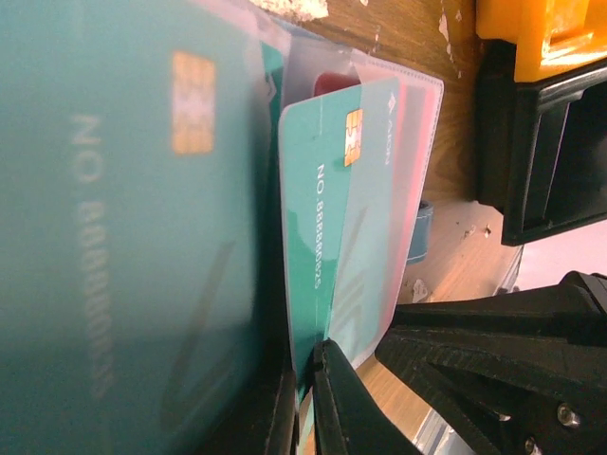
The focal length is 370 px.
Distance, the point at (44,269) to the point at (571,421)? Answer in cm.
15.0 centimeters

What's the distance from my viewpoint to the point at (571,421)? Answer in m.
0.118 meters

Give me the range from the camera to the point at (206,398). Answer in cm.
8.2 centimeters

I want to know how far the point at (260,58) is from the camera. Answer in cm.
7.4 centimeters

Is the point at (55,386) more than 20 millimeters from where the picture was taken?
yes

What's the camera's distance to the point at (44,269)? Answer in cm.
5.1 centimeters

